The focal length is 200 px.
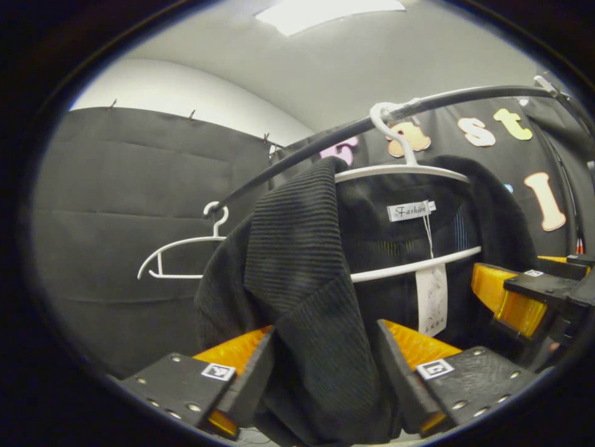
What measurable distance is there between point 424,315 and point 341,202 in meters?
0.150

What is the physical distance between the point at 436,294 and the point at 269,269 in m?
0.162

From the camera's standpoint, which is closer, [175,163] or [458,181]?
[458,181]

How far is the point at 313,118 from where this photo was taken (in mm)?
2448

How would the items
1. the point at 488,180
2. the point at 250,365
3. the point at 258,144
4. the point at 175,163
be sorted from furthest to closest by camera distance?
the point at 258,144
the point at 175,163
the point at 488,180
the point at 250,365

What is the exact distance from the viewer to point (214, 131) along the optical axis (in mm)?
1116

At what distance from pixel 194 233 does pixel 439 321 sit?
955 mm

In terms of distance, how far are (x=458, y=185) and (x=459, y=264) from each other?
0.309 feet

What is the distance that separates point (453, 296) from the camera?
0.476 feet

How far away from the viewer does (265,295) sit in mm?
118

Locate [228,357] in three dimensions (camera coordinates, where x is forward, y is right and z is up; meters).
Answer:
(0.085, -0.044, -0.087)

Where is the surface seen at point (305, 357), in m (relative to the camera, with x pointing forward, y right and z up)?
(0.096, 0.001, -0.094)

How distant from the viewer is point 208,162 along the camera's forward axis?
3.346 feet

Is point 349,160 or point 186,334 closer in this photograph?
point 186,334

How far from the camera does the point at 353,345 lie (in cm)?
8.4

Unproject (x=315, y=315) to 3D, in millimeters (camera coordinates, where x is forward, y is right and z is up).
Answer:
(98, 9, -57)

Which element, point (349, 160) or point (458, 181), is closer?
point (458, 181)

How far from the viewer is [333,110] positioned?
2234mm

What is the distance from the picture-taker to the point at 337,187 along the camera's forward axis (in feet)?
0.570

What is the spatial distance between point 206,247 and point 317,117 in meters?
2.475

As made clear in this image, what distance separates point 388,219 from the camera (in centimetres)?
17.2

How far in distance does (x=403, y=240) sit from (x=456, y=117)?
109.5 centimetres

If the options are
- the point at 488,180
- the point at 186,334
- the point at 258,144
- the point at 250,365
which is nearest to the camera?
the point at 250,365
